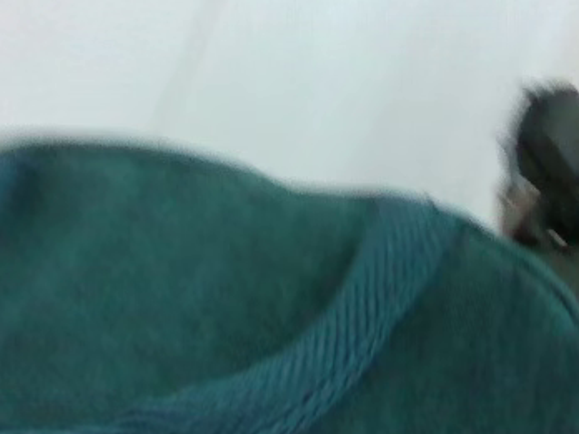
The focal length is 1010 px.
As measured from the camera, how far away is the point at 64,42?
1.896 feet

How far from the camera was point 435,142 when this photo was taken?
1107mm

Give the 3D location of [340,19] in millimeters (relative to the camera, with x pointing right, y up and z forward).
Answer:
(41, 160, 829)

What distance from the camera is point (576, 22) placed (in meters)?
1.344

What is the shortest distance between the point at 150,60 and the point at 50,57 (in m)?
0.087

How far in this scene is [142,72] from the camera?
0.645 m

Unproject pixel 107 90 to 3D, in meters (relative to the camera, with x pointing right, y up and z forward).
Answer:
(-0.112, 0.078, 0.624)

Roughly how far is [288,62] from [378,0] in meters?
0.129

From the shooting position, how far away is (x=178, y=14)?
653mm

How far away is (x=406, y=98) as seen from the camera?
3.280 feet

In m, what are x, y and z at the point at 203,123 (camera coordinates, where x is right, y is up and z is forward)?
(-0.061, 0.067, 0.725)

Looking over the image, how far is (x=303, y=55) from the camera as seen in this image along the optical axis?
2.637 ft

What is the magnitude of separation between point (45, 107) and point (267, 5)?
0.697 feet

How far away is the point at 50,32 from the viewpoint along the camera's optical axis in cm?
56.6

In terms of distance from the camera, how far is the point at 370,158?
0.984 m
